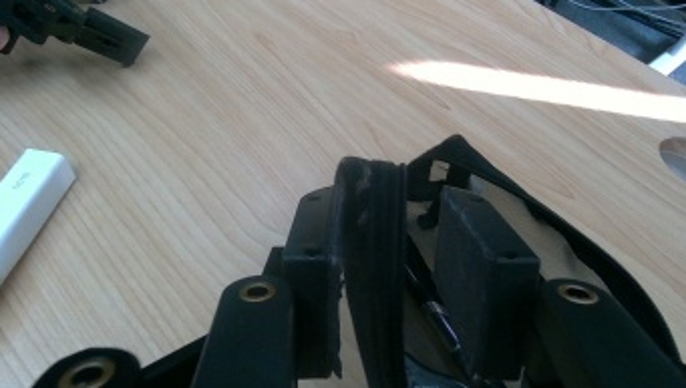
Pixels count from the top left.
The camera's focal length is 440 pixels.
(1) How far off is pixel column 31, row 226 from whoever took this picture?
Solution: 20.3 centimetres or so.
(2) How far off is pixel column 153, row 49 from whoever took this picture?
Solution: 30.7 centimetres or so.
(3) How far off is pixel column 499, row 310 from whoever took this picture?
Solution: 7.5 centimetres or so.
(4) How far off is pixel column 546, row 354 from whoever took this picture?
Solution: 6.9 centimetres or so.
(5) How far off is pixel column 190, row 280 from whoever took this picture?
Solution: 20.7 centimetres or so.
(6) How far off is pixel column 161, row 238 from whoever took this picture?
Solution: 21.8 centimetres or so.
